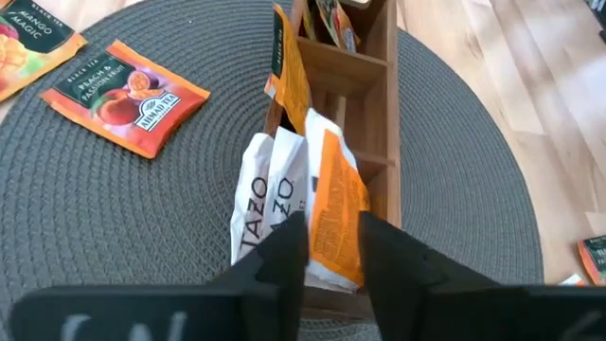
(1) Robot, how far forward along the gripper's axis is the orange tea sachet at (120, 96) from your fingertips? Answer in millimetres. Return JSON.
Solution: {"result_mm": 103}
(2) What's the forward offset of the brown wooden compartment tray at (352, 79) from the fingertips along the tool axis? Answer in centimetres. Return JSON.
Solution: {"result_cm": 13.7}
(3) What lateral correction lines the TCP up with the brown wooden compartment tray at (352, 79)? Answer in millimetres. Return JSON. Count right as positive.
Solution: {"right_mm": 24}
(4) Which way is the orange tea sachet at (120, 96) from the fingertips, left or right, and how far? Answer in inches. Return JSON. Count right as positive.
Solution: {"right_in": -5.1}
